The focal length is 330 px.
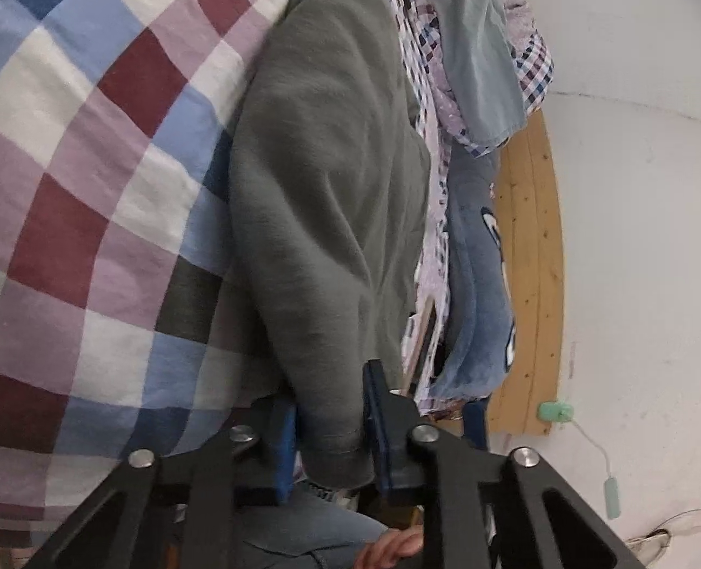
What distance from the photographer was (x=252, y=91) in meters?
0.10

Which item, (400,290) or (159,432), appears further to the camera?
(400,290)

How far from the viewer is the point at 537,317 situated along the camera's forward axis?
0.98 m

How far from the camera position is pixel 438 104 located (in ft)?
2.14

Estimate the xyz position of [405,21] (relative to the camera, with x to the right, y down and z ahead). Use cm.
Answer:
(9.9, -43.5, 42.0)

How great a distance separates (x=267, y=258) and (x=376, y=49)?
110mm

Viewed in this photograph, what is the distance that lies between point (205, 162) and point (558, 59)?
1.68 metres

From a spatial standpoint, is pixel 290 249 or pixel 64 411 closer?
pixel 64 411

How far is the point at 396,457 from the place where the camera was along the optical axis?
0.08m

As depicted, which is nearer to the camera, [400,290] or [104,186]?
[104,186]

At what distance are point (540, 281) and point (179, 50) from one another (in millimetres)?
1171

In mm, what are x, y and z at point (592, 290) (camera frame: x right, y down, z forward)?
(869, 22, 960)

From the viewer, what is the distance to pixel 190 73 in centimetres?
7.9

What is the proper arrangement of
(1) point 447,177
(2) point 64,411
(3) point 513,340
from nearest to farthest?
1. (2) point 64,411
2. (3) point 513,340
3. (1) point 447,177

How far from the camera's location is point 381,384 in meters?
0.11

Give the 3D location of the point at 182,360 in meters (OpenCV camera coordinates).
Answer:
(-0.055, 0.025, 0.098)

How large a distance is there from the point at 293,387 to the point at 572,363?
1.16 m

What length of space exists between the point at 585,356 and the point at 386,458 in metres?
1.18

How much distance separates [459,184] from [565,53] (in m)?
1.00

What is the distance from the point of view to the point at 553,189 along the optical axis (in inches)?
42.50

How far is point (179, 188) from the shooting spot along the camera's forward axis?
0.290 ft

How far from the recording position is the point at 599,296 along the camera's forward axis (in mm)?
946

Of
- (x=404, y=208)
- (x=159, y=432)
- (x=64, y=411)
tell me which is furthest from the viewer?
(x=404, y=208)
